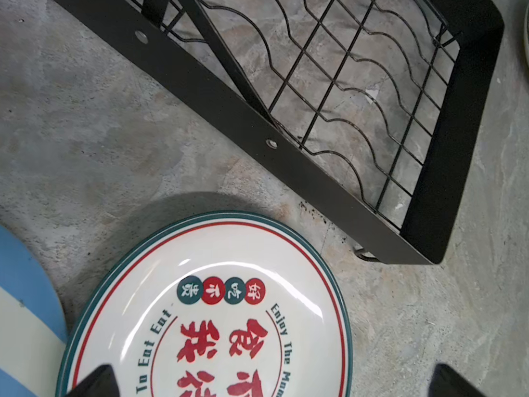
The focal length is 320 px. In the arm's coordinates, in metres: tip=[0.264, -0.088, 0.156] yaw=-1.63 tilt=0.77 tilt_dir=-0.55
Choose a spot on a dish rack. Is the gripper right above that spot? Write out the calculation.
Dish rack: at (205, 89)
Going straight down, the gripper lands at: (181, 311)
Gap right in the picture ≈ -0.003 m
Gap up in the picture ≈ 0.128 m
Picture right, in the arm's axes = (cos(yaw), sin(yaw)) = (cos(-1.63), sin(-1.63)) = (-0.059, -0.998)
Picture up, in the arm's axes = (-sin(yaw), cos(yaw)) = (0.998, -0.059)
Move = gap right · picture right + gap up · picture up = -0.003 · (-0.059, -0.998) + 0.128 · (0.998, -0.059) = (0.128, -0.005) m
New position = tip + move = (0.264, -0.088) + (0.128, -0.005) = (0.392, -0.093) m
Length of the move = √(0.128² + (-0.005)²) = 0.128 m
Lined up (within 0.02 m)? 0.128 ≥ 0.02, so no
